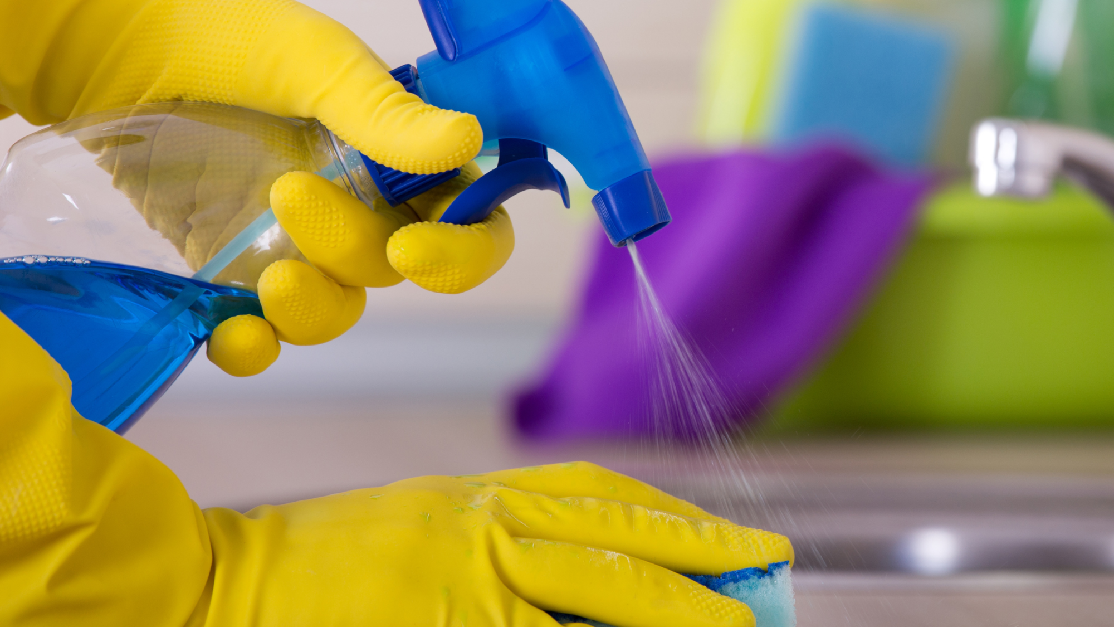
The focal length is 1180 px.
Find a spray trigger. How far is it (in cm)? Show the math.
Position in the image: (507, 182)
Edges: (440, 220), (547, 160)
Size in pixels = √((547 − 440)² + (220 − 160)²) = 123 px
True size ≈ 3.5 cm
Distance from the camera = focal length × true size / size in pixels = 1180 × 3.5 / 123 = 33.6 cm
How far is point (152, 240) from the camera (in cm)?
33.9
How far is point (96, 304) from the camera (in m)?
0.333
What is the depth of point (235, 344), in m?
0.349
